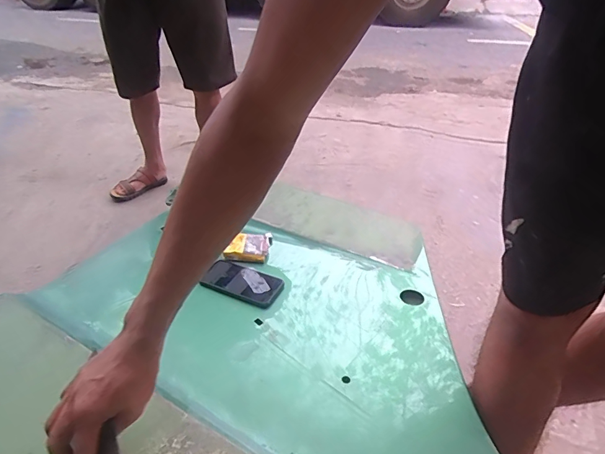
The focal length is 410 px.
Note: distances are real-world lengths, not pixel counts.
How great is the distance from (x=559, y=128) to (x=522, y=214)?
0.10m

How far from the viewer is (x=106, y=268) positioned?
75.2 centimetres

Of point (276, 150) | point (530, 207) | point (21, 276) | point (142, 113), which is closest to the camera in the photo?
point (276, 150)

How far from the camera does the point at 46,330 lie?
604 millimetres

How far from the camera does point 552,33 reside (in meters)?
0.43

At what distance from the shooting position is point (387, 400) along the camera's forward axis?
1.850 ft

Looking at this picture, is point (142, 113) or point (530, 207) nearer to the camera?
point (530, 207)

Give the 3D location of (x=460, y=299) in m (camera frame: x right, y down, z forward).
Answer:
(0.427, 0.197, 1.172)

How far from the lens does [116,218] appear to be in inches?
53.22

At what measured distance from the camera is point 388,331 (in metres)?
0.67

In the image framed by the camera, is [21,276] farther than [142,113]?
No

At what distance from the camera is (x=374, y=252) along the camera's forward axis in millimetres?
825

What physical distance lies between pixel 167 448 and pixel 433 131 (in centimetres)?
258.2

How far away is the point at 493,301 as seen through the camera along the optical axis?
1159 mm

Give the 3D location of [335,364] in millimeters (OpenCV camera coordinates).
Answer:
(47, 202, 610)

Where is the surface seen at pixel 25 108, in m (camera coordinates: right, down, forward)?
(-1.595, -0.683, 2.220)

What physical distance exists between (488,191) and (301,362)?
138.1 centimetres

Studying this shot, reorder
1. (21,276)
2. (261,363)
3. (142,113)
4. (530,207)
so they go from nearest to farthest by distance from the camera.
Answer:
1. (530,207)
2. (261,363)
3. (21,276)
4. (142,113)

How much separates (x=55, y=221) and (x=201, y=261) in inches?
47.26

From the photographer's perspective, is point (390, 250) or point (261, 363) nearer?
point (261, 363)

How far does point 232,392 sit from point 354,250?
381 millimetres

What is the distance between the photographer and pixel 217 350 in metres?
0.61

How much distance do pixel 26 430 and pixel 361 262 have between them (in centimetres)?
58.4
